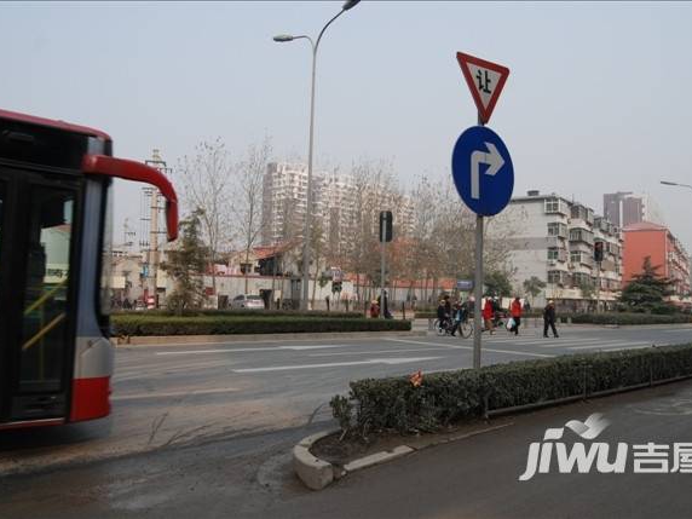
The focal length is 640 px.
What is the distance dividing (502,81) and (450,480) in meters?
4.36

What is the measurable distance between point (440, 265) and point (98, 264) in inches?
1763

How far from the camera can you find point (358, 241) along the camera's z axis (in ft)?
160

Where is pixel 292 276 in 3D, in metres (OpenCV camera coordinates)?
(-4.35, 1.37, 51.64)

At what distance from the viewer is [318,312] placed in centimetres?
2940

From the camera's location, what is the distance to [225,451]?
6.35 m

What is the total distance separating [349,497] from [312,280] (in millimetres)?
50495

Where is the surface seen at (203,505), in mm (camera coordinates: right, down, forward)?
(-1055, 1824, 4748)

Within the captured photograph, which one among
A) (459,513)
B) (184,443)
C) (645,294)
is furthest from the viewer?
(645,294)

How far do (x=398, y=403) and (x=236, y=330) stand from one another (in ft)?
48.1

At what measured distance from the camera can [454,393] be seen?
6.70 m

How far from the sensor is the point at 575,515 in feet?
14.5

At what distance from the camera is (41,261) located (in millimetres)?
5826

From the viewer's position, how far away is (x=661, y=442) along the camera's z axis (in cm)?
649

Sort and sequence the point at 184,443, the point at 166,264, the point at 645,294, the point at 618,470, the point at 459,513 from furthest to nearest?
the point at 645,294, the point at 166,264, the point at 184,443, the point at 618,470, the point at 459,513

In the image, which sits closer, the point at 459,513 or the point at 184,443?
the point at 459,513

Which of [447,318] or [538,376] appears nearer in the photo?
[538,376]

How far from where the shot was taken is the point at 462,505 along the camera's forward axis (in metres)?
4.63

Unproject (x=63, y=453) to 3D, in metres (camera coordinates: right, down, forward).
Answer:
(-2.68, 1.84, 6.10)

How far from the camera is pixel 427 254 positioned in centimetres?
4987

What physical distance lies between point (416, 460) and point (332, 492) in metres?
1.06

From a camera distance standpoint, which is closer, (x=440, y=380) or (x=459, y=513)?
(x=459, y=513)

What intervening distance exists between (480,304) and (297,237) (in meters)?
39.6
